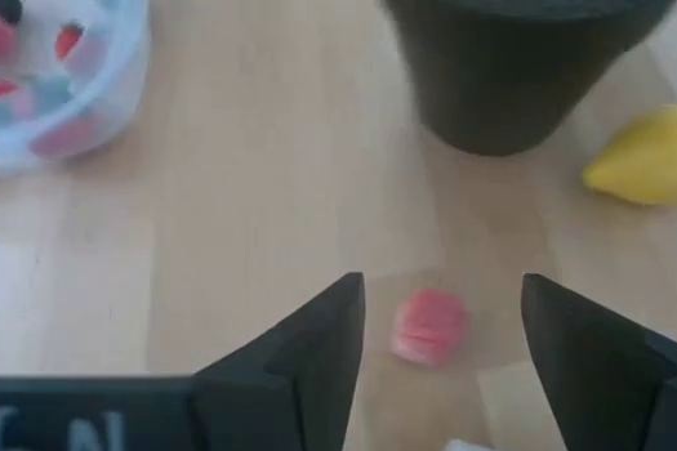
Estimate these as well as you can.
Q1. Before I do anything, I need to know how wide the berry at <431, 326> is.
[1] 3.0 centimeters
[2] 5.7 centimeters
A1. 1

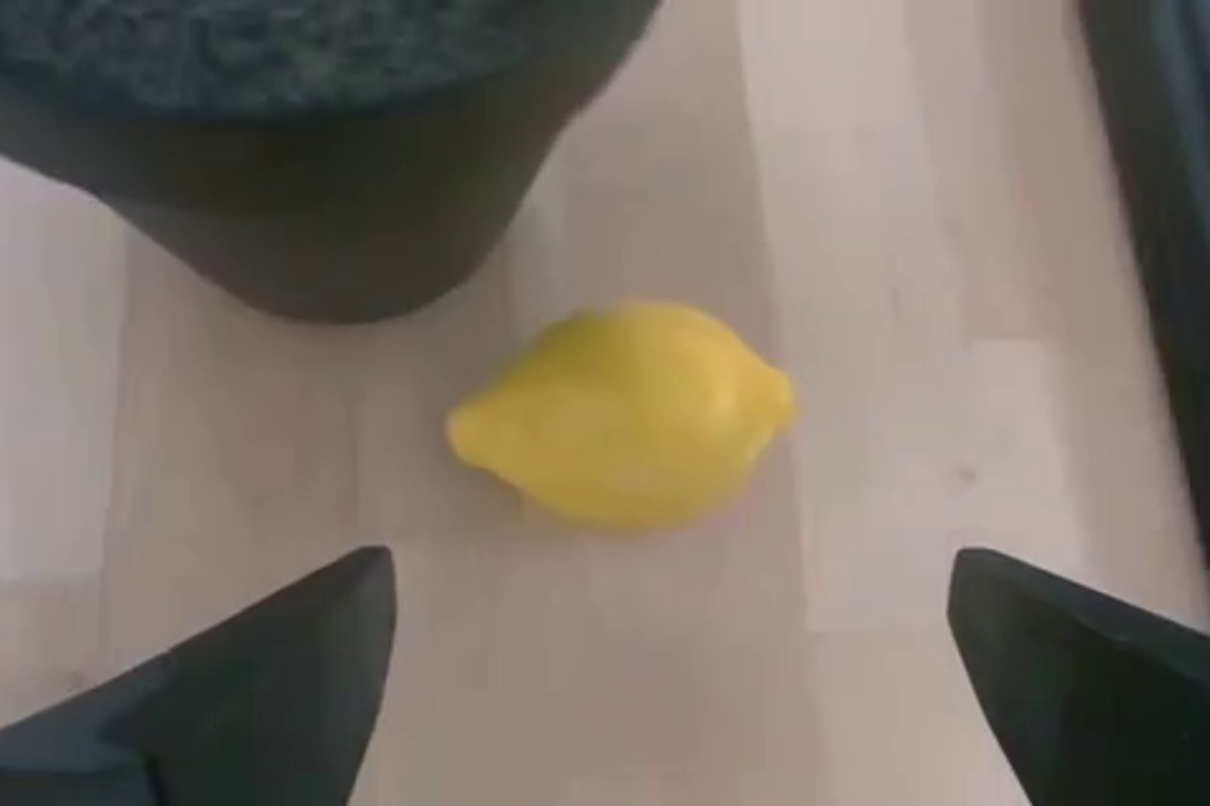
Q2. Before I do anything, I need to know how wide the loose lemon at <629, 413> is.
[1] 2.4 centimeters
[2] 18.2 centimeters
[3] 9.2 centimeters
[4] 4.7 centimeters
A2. 4

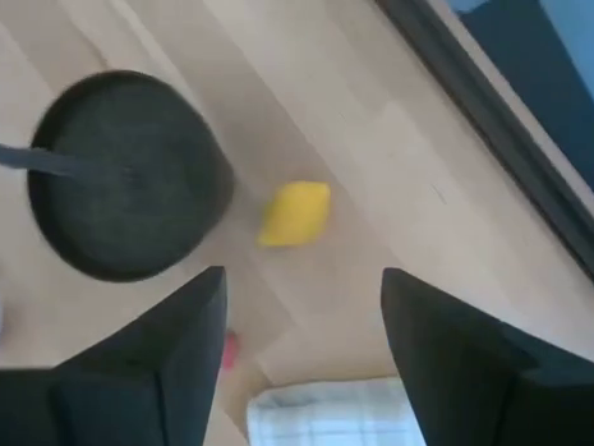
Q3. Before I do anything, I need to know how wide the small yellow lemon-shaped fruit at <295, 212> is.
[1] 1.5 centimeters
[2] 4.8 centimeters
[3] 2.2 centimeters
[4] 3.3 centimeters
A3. 2

